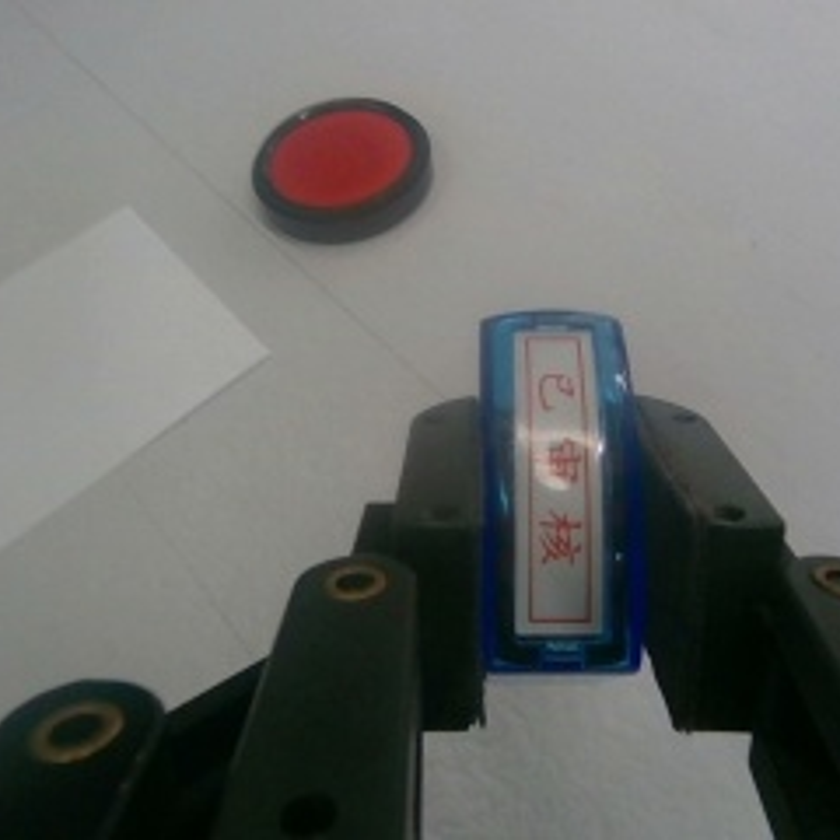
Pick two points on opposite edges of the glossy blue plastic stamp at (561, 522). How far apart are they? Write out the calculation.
Actual size ≈ 5.1 cm
Opposite edges: (559, 312), (564, 669)
Size in pixels = √((564 − 559)² + (669 − 312)²) = 357 px
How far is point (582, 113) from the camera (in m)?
0.31
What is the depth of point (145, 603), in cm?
21.8
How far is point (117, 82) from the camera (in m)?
0.35
